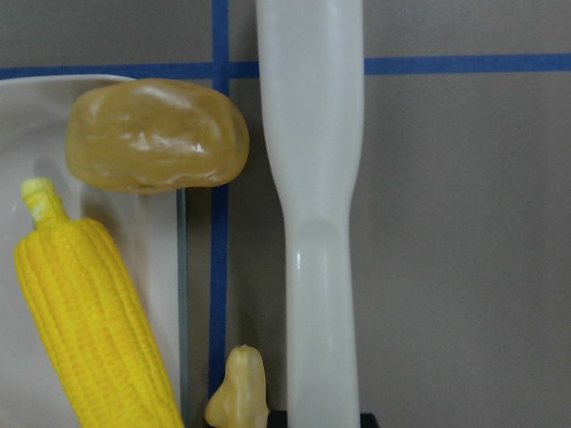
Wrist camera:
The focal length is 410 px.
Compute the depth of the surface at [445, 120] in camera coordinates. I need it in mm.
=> 231 millimetres
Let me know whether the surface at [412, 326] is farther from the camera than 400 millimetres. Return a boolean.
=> False
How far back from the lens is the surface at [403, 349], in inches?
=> 9.2 inches
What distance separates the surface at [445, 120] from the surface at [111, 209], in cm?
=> 19.9 centimetres
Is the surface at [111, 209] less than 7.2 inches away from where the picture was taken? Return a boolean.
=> False
